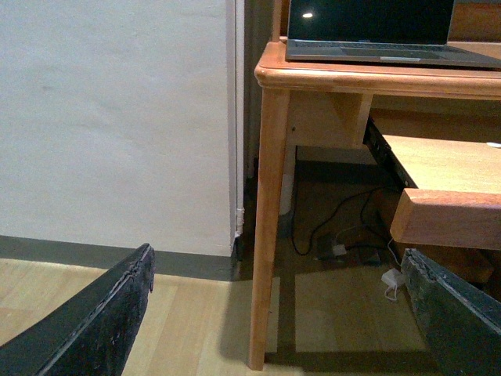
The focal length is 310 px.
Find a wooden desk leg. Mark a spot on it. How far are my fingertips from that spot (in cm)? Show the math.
Where the fingertips would meet: pixel (277, 258), depth ~ 10.2 cm
Wooden desk leg: pixel (274, 110), depth ~ 42.6 cm
Ahead = object depth - fingertip depth = 42.6 - 10.2 = 32.4 cm
Right of the fingertips ~ 2.4 cm
Down from the fingertips ~ -13.4 cm
Straight-line distance = sqrt(ahead**2 + right**2 + down**2) = sqrt(32.4**2 + 2.4**2 + (-13.4)**2) = 35.1 cm
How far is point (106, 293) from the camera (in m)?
0.074
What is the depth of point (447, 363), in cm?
8.2
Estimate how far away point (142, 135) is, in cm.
77.1
